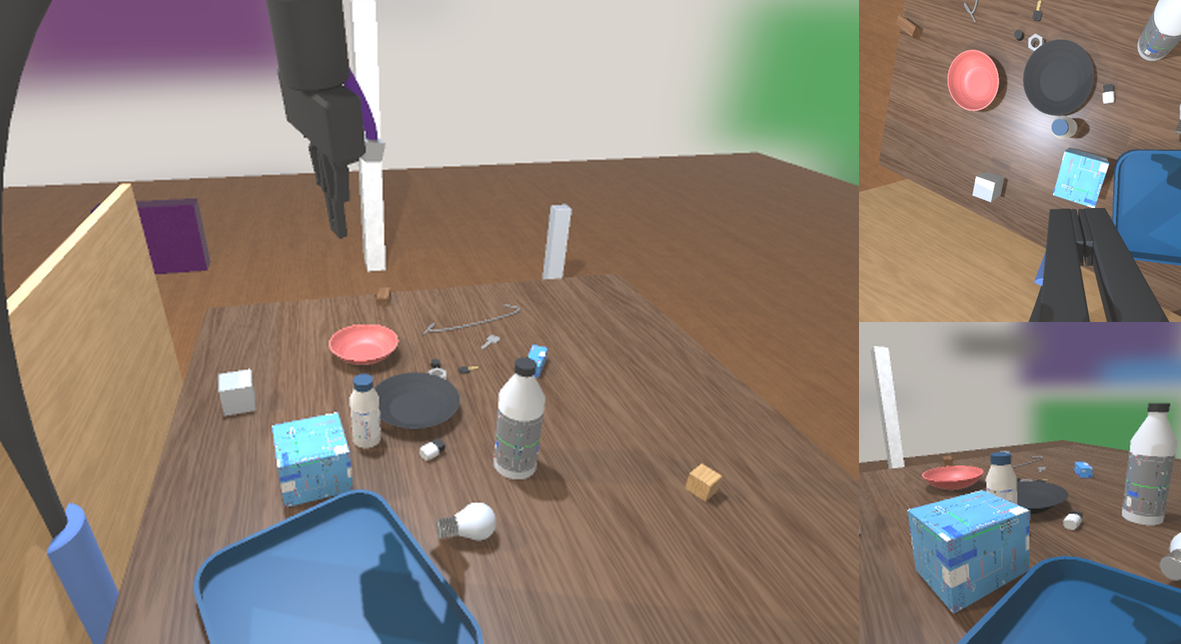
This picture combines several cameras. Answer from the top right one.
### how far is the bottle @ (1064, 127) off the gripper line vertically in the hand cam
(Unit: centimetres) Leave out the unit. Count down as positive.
-0.3

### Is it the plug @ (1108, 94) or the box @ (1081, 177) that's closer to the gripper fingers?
box

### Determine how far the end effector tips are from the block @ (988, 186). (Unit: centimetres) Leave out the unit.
42.0

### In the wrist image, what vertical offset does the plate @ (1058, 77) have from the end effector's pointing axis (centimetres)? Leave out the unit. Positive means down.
-9.8

